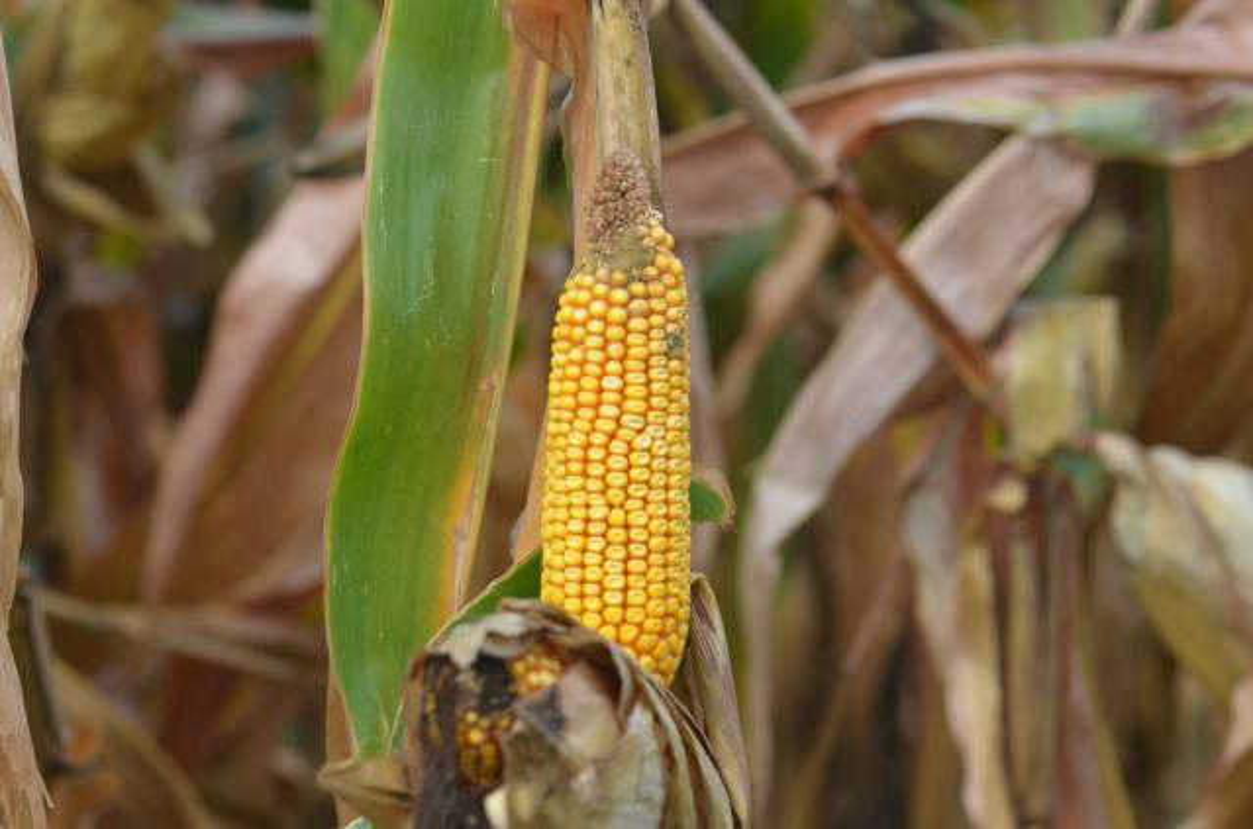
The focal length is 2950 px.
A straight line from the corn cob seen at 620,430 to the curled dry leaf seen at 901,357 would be 0.53 m long.
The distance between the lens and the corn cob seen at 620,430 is 0.82 m.
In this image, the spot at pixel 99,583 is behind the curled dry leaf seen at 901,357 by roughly 0.24 m.
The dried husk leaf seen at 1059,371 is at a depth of 1.33 m.
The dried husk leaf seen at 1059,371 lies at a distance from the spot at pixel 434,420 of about 0.45 m.
